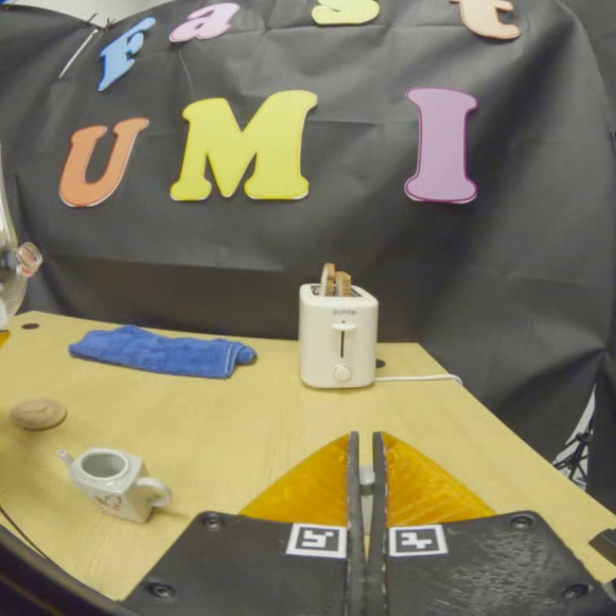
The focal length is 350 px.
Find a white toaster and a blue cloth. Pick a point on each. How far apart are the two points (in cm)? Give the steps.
White toaster: at (336, 337), depth: about 52.8 cm
Blue cloth: at (185, 356), depth: about 57.3 cm
Offset in the image plane: about 28.5 cm
Depth offset = 57.3 - 52.8 = 4.5 cm
Total distance = sqrt(offset in the image plane^2 + depth offset^2) = sqrt(28.5^2 + 4.5^2) = 28.9 cm
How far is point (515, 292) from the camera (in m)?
0.709
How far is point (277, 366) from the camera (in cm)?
63.4
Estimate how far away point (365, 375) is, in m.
0.555
